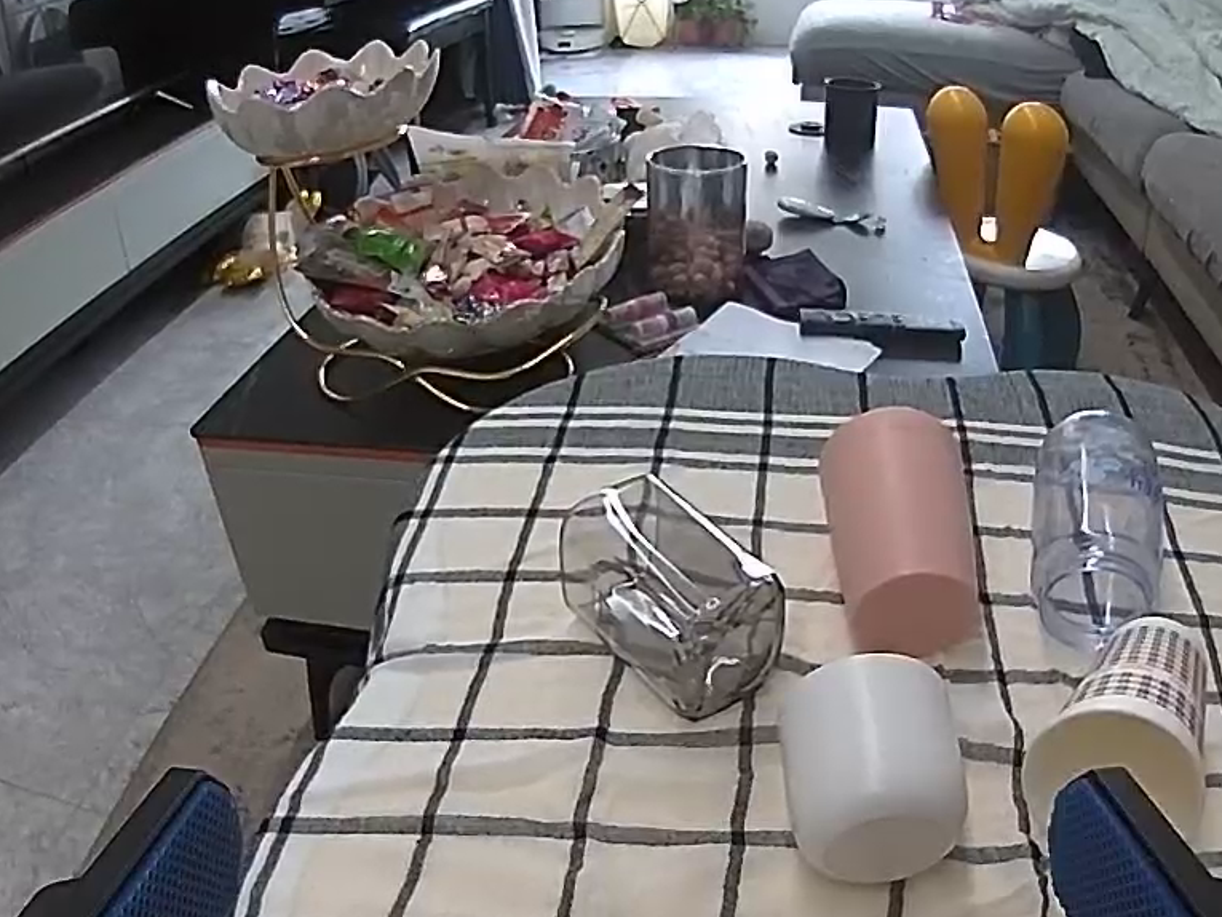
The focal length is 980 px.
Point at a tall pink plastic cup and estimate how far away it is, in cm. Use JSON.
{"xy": [900, 526], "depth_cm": 43.5}
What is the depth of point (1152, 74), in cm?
187.6
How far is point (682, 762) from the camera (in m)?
0.398
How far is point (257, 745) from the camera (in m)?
1.033
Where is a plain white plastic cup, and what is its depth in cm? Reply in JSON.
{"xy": [872, 766], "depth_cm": 32.6}
